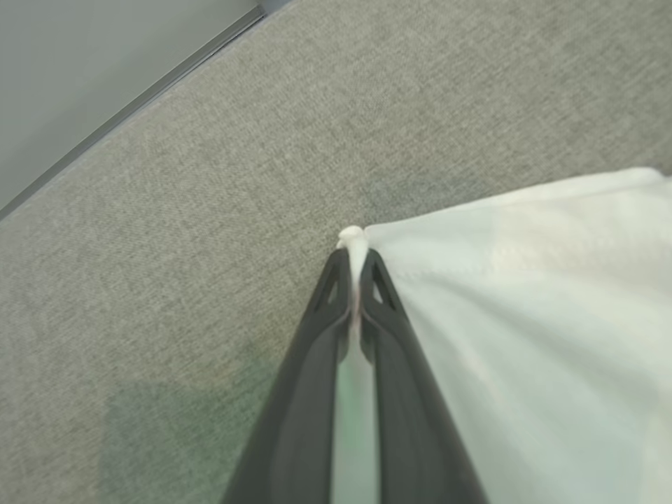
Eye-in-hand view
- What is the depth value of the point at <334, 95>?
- It's roughly 10.3 cm from the lens.
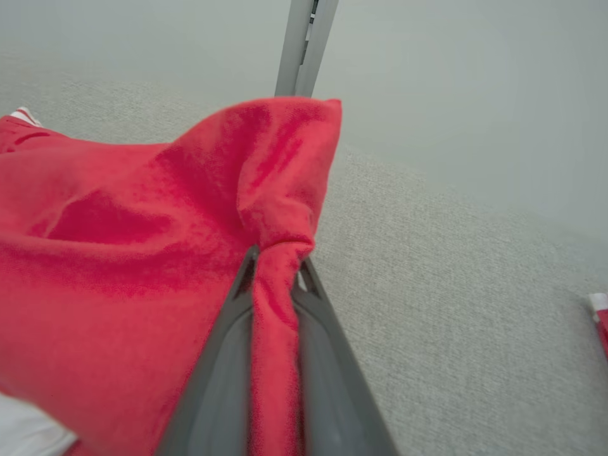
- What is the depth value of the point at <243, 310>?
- It's roughly 7.6 cm from the lens.
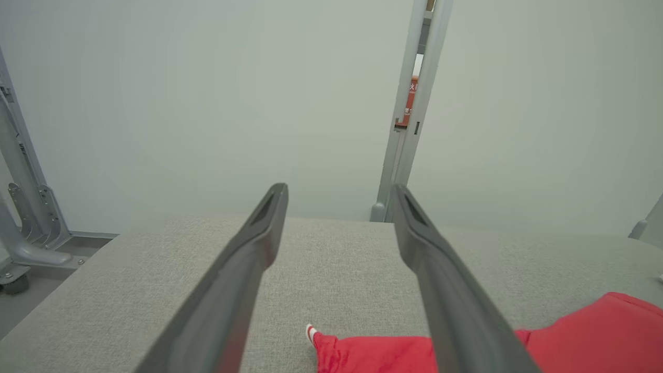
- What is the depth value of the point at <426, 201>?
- It's roughly 78.2 cm from the lens.
